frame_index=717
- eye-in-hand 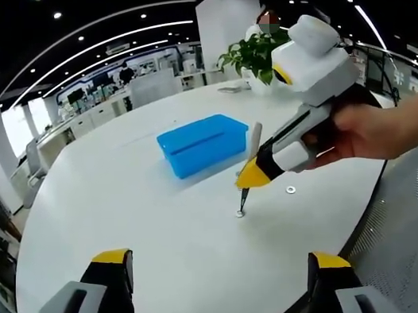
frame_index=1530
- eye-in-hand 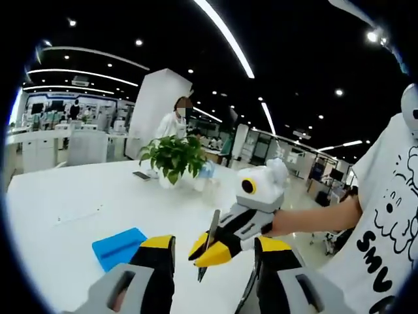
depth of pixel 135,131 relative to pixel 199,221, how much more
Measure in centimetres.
~215.5 cm
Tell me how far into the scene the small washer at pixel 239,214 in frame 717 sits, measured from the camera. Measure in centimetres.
~22.3 cm
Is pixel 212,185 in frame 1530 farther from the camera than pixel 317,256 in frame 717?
yep
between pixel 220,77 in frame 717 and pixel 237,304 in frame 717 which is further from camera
pixel 220,77 in frame 717
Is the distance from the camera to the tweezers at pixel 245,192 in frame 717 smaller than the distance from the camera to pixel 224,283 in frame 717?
nope
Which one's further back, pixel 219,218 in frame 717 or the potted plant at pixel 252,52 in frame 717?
the potted plant at pixel 252,52 in frame 717
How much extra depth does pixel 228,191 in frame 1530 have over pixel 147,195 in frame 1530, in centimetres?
~37.6 cm
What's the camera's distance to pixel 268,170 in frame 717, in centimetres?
~16.3 cm
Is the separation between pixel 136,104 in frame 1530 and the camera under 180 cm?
nope
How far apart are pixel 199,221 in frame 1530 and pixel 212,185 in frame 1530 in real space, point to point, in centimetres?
~22.3 cm
